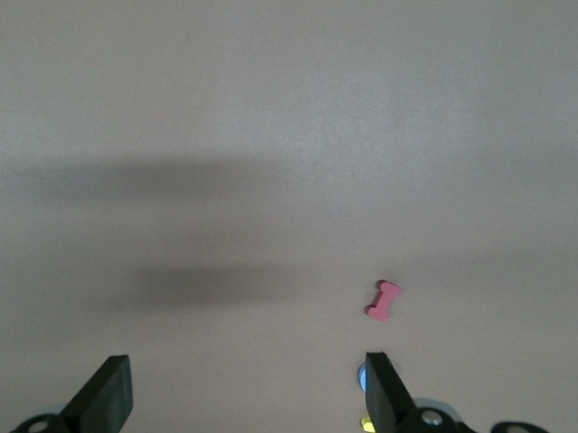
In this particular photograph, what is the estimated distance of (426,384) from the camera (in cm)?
34.6

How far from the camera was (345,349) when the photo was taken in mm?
335

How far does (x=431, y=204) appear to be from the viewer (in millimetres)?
322

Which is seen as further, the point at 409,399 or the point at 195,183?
the point at 195,183

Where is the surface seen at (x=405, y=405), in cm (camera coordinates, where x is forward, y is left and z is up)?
(11.6, -3.4, -5.5)

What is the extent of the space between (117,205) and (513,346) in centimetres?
35.0

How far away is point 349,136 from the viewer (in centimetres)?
30.9

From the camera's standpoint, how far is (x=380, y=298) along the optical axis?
1.064 ft

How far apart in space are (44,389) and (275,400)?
192 mm

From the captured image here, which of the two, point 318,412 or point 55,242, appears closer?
point 55,242

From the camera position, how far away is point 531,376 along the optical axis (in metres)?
0.35

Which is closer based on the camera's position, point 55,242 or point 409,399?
point 409,399

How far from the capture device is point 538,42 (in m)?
0.31

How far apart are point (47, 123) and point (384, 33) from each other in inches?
10.31

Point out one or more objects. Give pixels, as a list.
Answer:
- yellow letter [366, 425]

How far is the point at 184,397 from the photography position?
0.33 m

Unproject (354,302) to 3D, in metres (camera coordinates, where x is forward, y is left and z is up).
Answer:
(0.330, -0.054, -0.071)

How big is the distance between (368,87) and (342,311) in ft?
0.59
